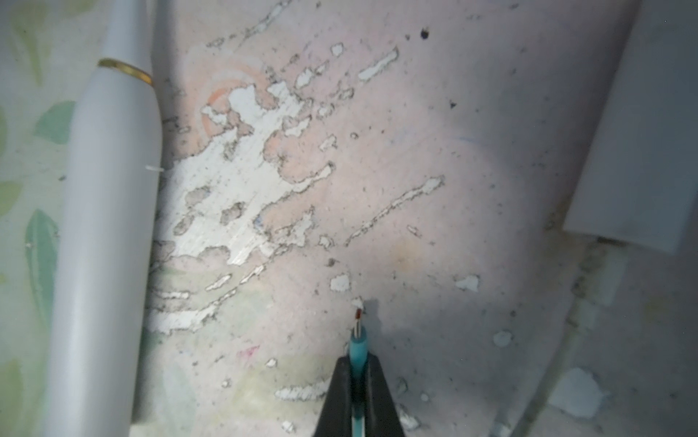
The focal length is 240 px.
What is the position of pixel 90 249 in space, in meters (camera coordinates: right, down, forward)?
(-0.090, 0.007, 0.084)

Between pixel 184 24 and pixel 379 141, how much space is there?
8.9 cm

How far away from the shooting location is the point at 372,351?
9.6cm

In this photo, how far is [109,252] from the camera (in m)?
0.086

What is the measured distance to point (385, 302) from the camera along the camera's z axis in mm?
94

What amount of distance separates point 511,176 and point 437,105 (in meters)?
0.036

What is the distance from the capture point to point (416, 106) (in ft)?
0.296

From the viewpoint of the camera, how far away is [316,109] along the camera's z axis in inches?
3.69

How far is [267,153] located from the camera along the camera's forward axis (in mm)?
96

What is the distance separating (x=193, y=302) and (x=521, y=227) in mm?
131

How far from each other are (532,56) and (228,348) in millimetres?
154

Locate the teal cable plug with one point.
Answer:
[357, 341]

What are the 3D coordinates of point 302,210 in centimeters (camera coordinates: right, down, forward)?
(-2.0, -0.6, 9.6)

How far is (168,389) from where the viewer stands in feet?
0.345

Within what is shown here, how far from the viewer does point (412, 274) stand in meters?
0.093
